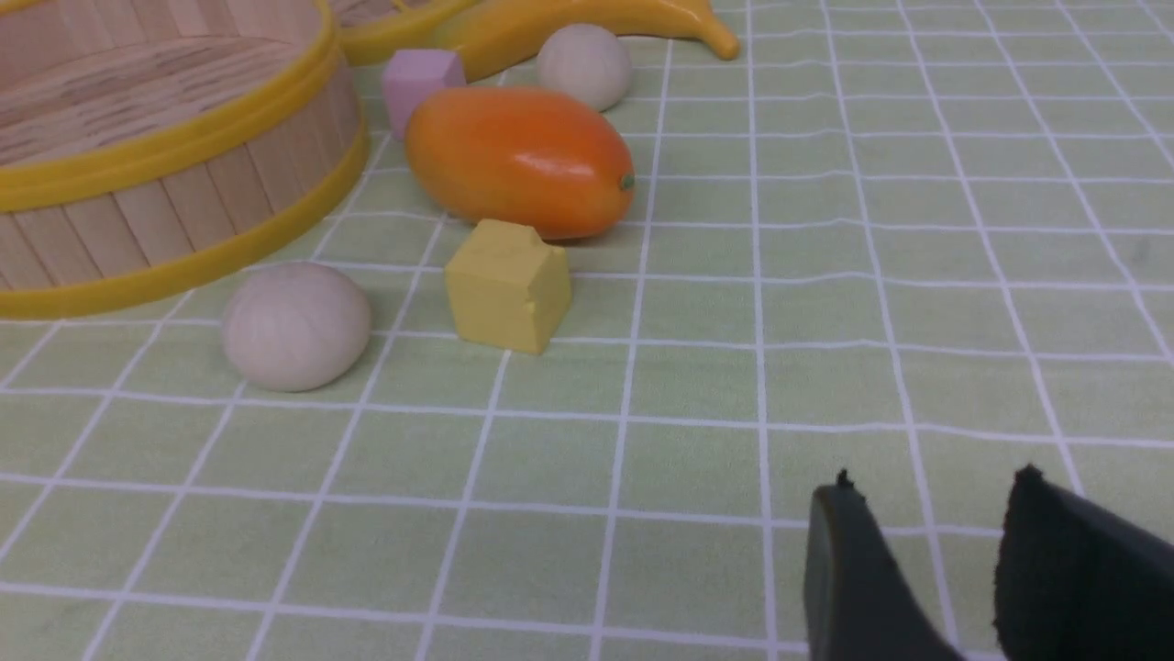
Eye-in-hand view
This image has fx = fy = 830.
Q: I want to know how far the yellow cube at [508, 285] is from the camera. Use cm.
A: 30cm.
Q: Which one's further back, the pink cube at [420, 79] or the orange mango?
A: The pink cube.
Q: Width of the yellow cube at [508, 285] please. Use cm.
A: 5cm.
